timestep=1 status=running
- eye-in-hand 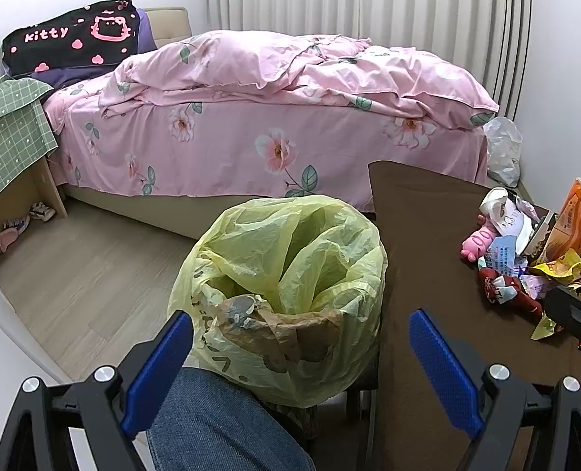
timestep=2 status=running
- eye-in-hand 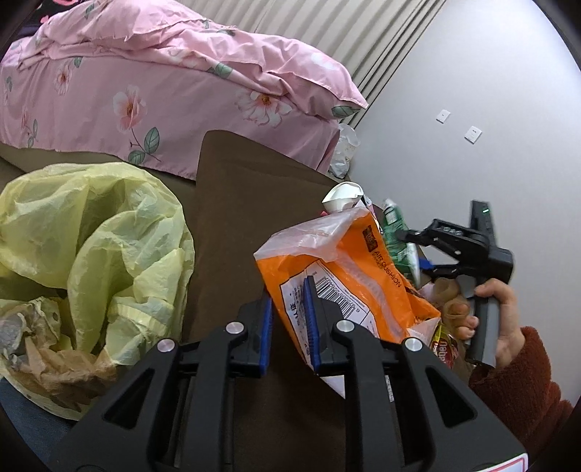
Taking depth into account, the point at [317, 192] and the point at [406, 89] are 1776 mm apart.
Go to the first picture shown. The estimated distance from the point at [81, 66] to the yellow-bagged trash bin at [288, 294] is 1798 mm.
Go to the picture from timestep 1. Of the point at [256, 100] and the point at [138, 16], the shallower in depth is the point at [256, 100].
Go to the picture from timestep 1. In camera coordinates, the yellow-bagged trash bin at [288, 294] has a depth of 351 mm.
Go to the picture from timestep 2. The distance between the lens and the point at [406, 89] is 1366 mm.
